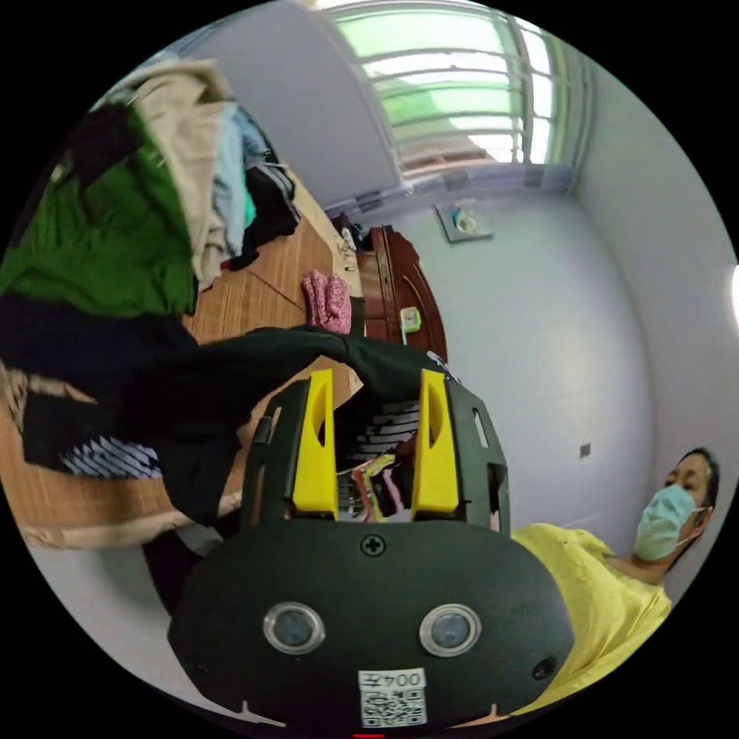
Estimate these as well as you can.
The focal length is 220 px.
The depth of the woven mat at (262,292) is 0.64 metres.
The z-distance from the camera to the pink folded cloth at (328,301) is 0.88 metres.
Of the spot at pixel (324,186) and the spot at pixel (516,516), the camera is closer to the spot at pixel (516,516).
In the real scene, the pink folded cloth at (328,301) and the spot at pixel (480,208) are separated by 2.21 metres, point to point.
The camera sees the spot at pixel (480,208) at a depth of 1.73 metres.
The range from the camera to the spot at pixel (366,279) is 1.64 metres.
